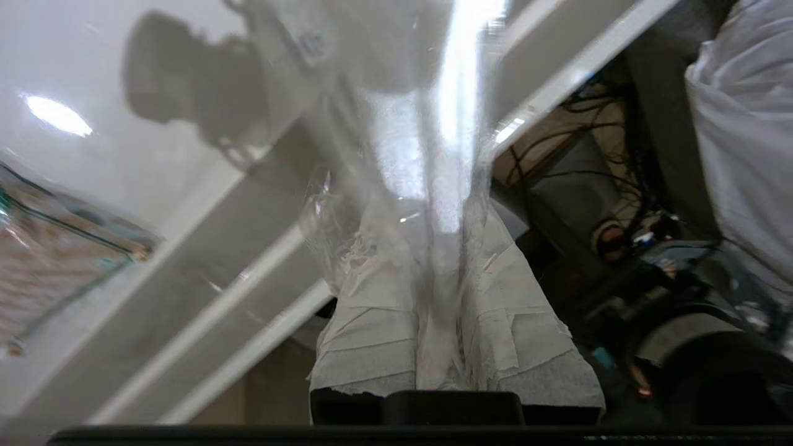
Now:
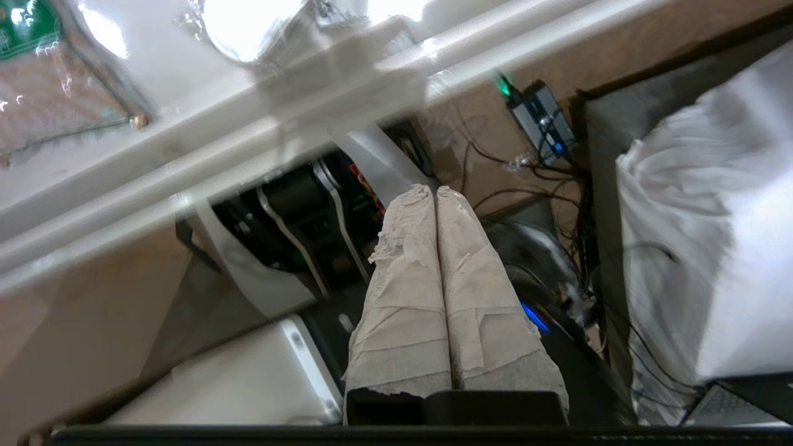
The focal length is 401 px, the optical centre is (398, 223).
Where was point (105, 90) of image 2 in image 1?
[89, 238]
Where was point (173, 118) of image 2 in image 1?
[177, 232]
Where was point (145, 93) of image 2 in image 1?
[134, 221]
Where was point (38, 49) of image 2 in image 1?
out of view
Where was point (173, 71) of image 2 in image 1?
[157, 184]
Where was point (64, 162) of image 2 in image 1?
[79, 319]
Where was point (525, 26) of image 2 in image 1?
out of view
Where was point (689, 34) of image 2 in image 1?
out of view
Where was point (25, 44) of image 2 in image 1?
out of view
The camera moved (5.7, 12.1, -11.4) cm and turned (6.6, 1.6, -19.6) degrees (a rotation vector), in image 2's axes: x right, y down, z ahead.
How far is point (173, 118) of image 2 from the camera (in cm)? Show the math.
Match in image 1: (177, 232)
Lens distortion: small
Corrected for the turn = (177, 232) rotated by (-6.6, -1.6, 19.6) degrees = (165, 200)
Parallax in y = 200 − 118 = 82 px
Pixels from centre = 200 − 223 = -23 px
Depth = (focal length × move down − pixels from centre × move ahead) ÷ parallax = (401 × 12.1 − (-23) × (-11.4)) ÷ 82 = (4852.1 − 262.2) ÷ 82 = 4589.9 ÷ 82 = 56.0 cm
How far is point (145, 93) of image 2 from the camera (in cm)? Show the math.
Match in image 1: (134, 221)
Lens distortion: small
Corrected for the turn = (134, 221) rotated by (-6.6, -1.6, 19.6) degrees = (128, 175)
Parallax in y = 175 − 93 = 82 px
Pixels from centre = 175 − 223 = -48 px
Depth = (focal length × move down − pixels from centre × move ahead) ÷ parallax = (401 × 12.1 − (-48) × (-11.4)) ÷ 82 = (4852.1 − 547.2) ÷ 82 = 4304.9 ÷ 82 = 52.5 cm
